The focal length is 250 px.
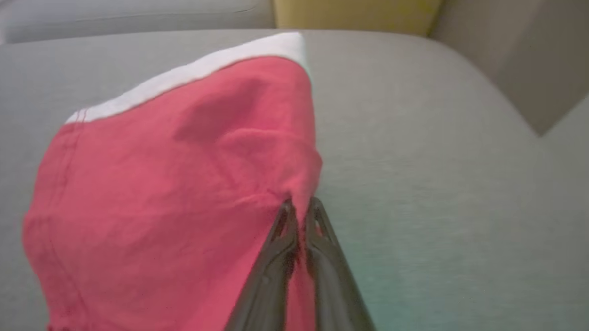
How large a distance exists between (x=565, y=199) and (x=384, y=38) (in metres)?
0.309

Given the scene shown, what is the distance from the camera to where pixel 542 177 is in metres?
0.209

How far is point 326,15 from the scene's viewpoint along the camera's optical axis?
1.513 ft

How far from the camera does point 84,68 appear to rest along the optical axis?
277 millimetres

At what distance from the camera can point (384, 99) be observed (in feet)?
0.860

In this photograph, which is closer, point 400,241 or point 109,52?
point 400,241

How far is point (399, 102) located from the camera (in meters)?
0.262

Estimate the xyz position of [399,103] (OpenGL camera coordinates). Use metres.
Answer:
(0.110, 0.065, -0.261)

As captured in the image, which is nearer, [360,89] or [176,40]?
[360,89]

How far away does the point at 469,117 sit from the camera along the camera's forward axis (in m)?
0.256

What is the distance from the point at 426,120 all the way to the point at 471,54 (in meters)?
0.302

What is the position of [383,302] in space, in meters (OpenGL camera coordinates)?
(0.055, -0.085, -0.143)

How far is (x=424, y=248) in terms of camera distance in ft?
0.536

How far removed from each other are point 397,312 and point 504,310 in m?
0.070

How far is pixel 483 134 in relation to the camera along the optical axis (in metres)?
0.239

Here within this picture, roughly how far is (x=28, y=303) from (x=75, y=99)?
0.614 feet

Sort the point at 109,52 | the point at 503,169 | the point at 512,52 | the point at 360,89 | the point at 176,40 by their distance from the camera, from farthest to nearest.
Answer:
1. the point at 512,52
2. the point at 176,40
3. the point at 109,52
4. the point at 360,89
5. the point at 503,169

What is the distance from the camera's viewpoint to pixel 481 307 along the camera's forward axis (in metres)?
0.142

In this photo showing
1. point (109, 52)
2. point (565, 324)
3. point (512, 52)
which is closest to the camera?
point (565, 324)

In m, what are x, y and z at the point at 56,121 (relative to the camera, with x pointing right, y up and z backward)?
(-0.215, 0.040, -0.220)

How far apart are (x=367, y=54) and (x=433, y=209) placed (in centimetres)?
23.0

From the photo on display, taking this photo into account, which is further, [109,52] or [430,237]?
[109,52]

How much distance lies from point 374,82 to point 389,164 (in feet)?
0.394
